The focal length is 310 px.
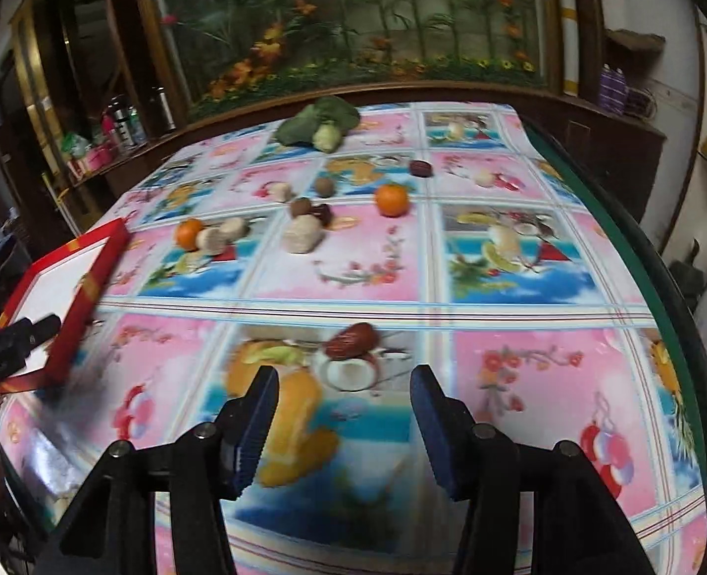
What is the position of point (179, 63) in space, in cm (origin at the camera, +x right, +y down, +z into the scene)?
(-84.6, -112.9, 102.5)

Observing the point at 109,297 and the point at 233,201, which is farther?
the point at 233,201

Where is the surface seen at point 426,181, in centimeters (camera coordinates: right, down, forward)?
(8.1, -11.6, 31.5)

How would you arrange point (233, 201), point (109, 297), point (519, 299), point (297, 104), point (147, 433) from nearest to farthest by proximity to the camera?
point (147, 433)
point (519, 299)
point (109, 297)
point (233, 201)
point (297, 104)

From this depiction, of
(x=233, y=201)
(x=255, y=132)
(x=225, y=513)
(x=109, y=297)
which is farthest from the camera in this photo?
(x=255, y=132)

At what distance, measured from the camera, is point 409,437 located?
133 mm

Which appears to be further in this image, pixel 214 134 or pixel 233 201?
pixel 214 134

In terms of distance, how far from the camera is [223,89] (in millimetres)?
1130

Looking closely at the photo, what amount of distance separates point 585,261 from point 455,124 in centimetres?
33.9

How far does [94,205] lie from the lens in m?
1.501

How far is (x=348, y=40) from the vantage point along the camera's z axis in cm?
97.4

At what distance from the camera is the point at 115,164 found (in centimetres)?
119.0

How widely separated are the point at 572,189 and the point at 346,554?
396 millimetres

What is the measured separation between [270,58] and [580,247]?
53.69 inches

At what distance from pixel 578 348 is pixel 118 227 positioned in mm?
503

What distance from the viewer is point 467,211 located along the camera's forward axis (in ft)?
0.866

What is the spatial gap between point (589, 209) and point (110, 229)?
0.615m

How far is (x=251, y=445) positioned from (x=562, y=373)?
0.163 m

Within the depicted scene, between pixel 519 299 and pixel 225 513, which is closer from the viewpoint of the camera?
pixel 225 513

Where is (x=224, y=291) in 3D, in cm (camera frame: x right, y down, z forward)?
(-10.3, 0.3, 23.0)

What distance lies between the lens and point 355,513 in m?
0.108

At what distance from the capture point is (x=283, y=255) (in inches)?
9.93

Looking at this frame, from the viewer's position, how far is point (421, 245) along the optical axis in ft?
0.775
